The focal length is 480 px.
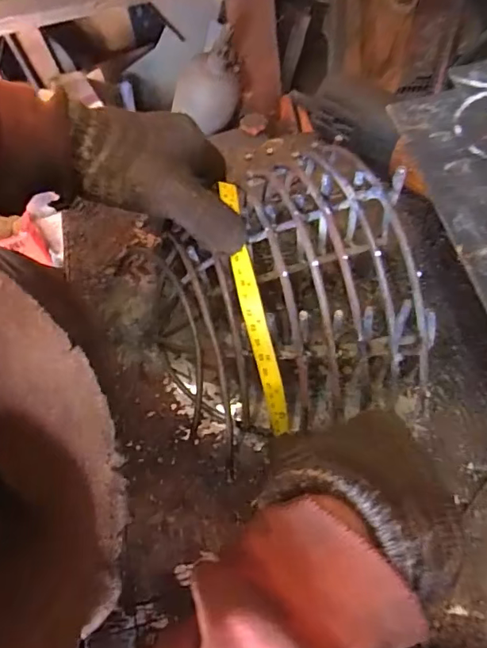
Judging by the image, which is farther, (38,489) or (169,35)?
(169,35)

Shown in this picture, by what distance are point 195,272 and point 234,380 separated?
9.5 cm

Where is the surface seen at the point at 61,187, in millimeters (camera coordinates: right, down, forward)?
(-117, -88, 308)

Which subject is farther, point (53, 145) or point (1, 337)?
point (53, 145)

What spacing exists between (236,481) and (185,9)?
4.967 ft

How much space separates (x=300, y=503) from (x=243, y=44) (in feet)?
3.878

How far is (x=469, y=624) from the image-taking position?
290mm

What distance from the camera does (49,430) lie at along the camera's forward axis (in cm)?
20.1

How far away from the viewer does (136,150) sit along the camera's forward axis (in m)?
0.309

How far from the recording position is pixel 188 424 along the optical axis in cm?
37.1

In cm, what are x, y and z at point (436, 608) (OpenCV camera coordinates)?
(11.9, 17.6, 29.7)

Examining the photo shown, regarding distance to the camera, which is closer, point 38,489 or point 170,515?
point 38,489

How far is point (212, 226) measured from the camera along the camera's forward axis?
0.309 m

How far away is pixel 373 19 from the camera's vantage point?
843 mm

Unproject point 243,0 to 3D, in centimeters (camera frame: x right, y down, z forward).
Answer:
(-0.1, -71.3, 105.6)

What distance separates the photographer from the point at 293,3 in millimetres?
1192

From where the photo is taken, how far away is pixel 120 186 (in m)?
0.303

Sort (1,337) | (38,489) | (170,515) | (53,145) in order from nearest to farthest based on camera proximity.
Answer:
1. (1,337)
2. (38,489)
3. (53,145)
4. (170,515)

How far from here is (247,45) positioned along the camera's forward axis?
3.704 feet

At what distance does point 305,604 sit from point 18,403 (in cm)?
14.3

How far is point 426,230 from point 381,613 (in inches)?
13.14

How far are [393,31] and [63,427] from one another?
3.012ft

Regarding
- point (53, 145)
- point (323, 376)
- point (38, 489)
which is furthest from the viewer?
point (323, 376)
